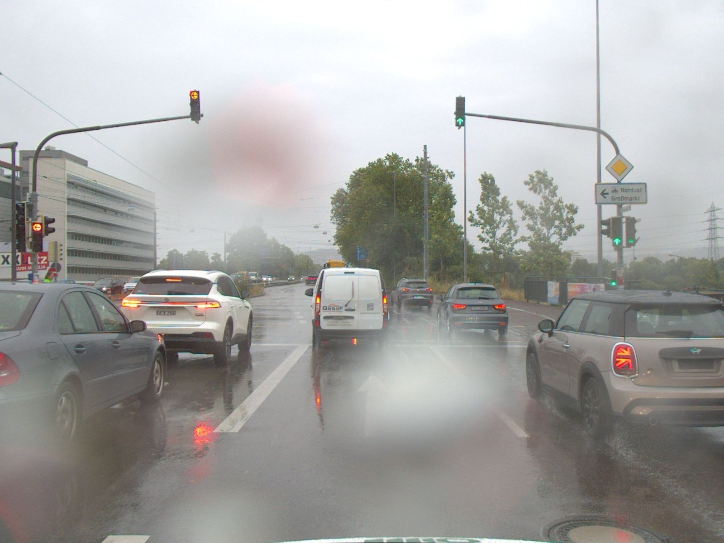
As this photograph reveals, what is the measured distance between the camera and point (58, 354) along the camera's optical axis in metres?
5.97

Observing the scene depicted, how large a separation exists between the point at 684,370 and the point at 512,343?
522 inches

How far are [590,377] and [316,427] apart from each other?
925 cm

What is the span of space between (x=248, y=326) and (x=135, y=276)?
3.49 m

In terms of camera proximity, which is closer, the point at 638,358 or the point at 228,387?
the point at 638,358

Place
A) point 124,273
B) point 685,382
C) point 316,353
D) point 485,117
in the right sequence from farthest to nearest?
point 485,117, point 316,353, point 124,273, point 685,382

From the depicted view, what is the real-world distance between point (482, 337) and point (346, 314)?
16.8 ft

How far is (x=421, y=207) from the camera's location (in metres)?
79.7

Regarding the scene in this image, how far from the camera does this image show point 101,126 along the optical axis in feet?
70.4

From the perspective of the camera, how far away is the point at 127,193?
12667mm

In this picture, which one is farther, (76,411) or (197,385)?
(197,385)

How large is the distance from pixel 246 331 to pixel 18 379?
382 inches

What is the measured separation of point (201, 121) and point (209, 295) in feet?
32.4

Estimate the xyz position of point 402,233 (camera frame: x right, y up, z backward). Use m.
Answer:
(4.21, 3.77, -75.48)

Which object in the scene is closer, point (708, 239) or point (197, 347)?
point (197, 347)

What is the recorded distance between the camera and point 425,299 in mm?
35207

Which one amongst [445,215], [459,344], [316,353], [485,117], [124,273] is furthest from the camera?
[445,215]

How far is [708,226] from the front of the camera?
67.4 feet

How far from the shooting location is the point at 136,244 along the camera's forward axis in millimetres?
12466

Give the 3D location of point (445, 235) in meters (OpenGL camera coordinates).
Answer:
(7.00, 2.91, -60.95)

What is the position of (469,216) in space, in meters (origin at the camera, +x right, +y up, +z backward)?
(7.24, 3.51, -49.26)

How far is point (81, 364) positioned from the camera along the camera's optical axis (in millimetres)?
6539

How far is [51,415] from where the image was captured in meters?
5.49
